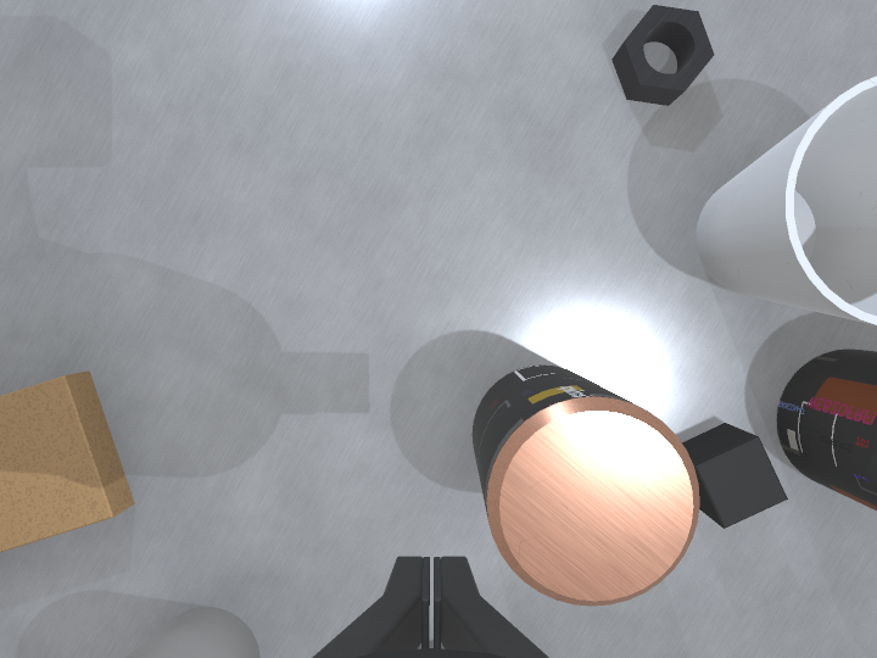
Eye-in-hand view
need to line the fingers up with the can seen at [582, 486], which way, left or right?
right
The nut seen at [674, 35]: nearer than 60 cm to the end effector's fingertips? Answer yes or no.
yes
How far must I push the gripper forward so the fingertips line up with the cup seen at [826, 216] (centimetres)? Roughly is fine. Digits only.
15
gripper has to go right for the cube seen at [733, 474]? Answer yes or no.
yes
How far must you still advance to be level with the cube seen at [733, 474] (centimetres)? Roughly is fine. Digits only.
12
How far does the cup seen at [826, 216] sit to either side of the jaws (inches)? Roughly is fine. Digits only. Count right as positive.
8
